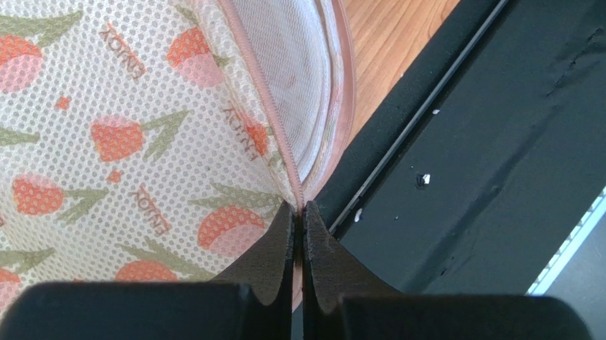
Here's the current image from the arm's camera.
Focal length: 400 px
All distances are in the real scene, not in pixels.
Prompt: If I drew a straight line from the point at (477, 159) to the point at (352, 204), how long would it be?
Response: 0.077 meters

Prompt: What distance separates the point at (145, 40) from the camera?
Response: 0.156 meters

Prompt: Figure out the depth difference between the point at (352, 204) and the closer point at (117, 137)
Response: 0.061 meters

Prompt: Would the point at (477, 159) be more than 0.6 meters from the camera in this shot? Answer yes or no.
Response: No

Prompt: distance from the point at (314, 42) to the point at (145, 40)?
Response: 0.067 meters

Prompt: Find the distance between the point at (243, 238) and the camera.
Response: 0.165 meters

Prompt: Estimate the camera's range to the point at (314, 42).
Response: 0.158 meters

